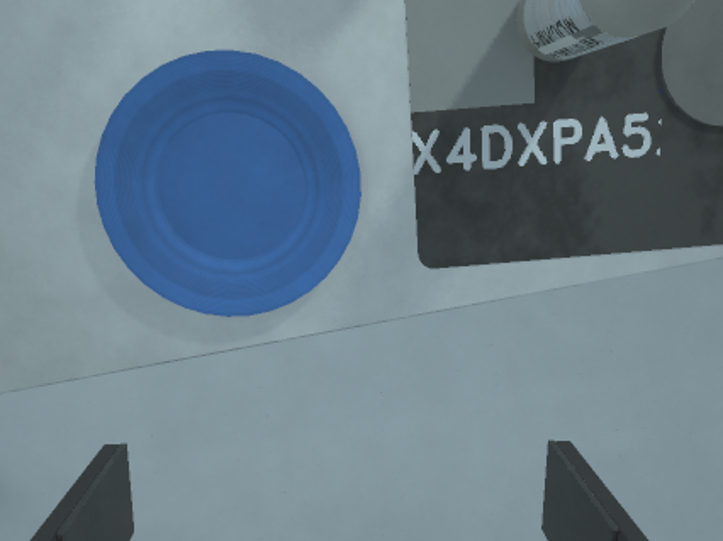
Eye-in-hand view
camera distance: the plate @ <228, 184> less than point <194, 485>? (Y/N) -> Y.
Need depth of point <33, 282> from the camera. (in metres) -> 0.443 m.
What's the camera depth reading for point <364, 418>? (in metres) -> 1.417 m.
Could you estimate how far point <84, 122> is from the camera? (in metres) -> 0.423 m.
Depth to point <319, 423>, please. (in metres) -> 1.411 m.
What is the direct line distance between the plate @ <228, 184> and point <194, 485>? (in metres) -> 1.174 m.
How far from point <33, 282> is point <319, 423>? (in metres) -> 1.038 m.
